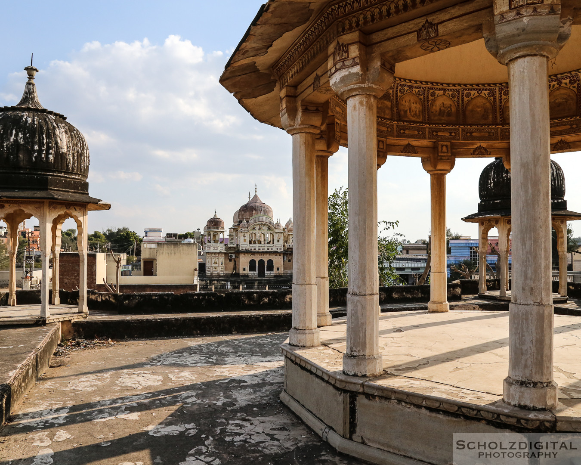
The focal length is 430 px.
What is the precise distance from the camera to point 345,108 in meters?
7.96

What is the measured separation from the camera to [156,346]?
10789mm

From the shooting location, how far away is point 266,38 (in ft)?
18.5

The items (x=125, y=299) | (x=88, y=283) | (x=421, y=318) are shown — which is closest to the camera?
(x=421, y=318)

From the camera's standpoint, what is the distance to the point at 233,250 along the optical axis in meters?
68.2

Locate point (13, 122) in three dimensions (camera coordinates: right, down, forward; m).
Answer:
(-7.22, -2.86, 11.14)

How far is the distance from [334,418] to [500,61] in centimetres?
415

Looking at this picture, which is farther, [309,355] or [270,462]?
[309,355]

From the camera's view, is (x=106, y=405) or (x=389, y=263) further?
(x=389, y=263)

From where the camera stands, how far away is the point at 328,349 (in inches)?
240

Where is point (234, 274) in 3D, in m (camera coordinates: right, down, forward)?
(-8.87, 6.63, 67.38)

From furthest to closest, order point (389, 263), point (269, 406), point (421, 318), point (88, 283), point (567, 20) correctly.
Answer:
point (88, 283), point (389, 263), point (421, 318), point (269, 406), point (567, 20)

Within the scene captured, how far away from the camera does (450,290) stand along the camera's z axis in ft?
53.4

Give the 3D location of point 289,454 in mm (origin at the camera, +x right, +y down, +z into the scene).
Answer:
(-7, 2428, 4676)

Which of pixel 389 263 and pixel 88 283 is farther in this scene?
pixel 88 283

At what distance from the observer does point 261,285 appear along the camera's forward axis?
56.3 m

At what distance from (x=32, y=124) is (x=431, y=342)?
11.1 m

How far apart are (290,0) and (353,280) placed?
3228mm

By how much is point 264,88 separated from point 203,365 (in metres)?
5.56

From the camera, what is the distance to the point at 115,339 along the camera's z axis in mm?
11594

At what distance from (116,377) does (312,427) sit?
4347 mm

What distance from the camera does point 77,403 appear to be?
6.45 m

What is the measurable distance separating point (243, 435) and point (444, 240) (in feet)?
19.7
